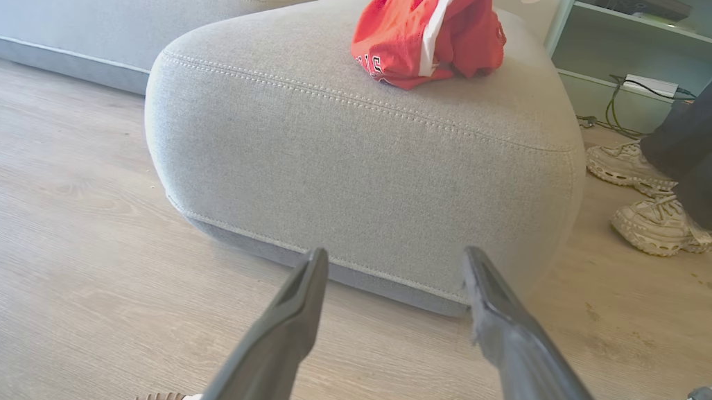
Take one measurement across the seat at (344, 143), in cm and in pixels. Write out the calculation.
Real size ≈ 53.0 cm
Edges: (144, 113), (583, 179)
Apparent size = √((583 - 144)² + (179 - 113)²) = 444 px
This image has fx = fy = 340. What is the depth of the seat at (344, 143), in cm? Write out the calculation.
Distance = focal length × real size / apparent size = 340 × 53.0 / 444 = 40.6 cm
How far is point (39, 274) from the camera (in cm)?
48.8
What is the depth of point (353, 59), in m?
0.390
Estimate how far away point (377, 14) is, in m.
0.371
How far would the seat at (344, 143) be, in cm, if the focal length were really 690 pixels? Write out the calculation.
Distance = focal length × real size / apparent size = 690 × 53.0 / 444 = 82.4 cm
